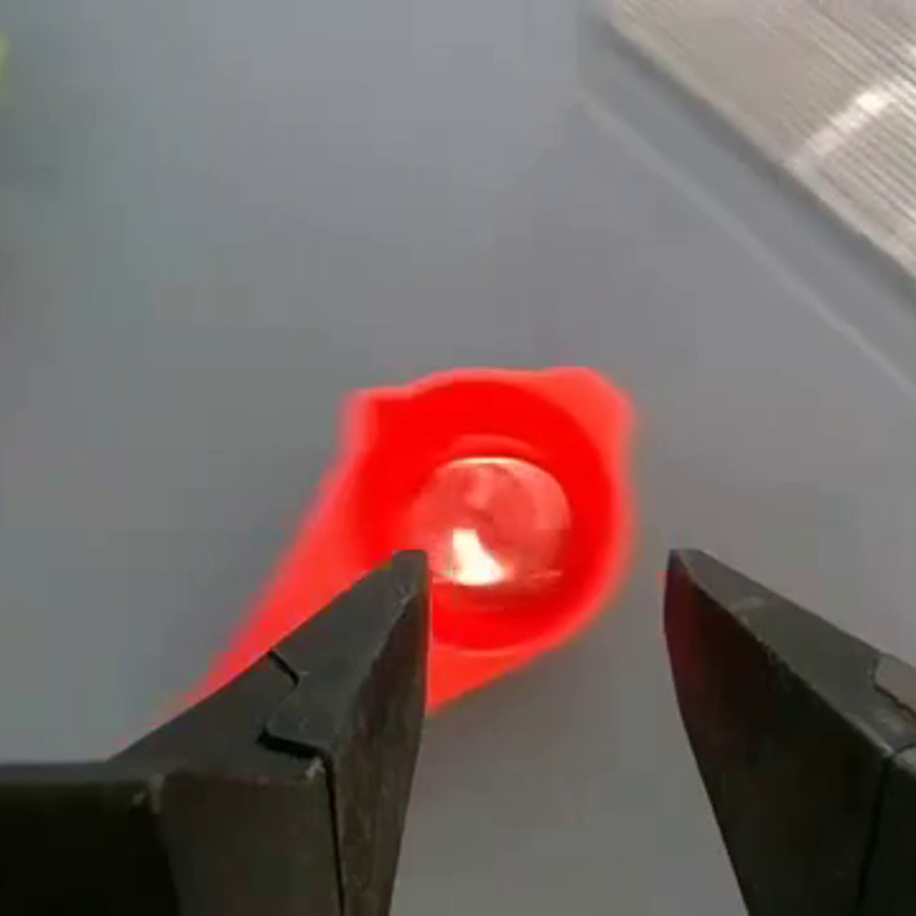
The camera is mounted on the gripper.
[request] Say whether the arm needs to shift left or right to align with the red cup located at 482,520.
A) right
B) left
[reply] B
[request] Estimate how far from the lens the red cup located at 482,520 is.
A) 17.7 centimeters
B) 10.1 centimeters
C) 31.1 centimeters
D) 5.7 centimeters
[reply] A
